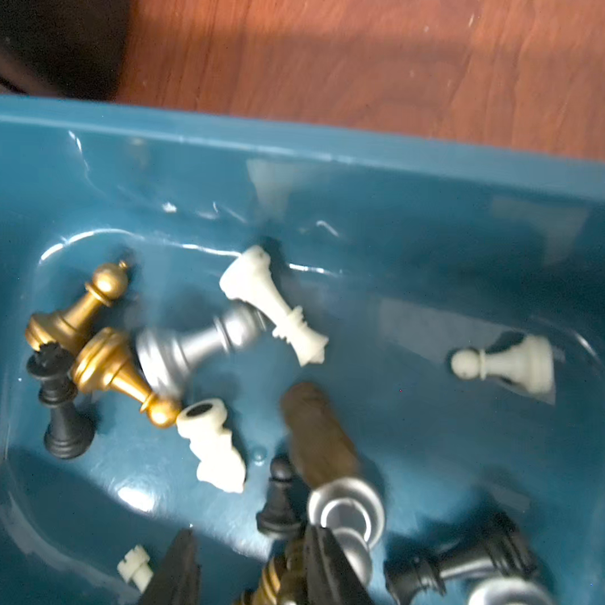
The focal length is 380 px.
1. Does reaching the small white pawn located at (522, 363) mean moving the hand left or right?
right
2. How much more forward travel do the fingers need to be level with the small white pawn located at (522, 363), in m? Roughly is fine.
0.04
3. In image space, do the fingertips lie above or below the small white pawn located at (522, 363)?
below
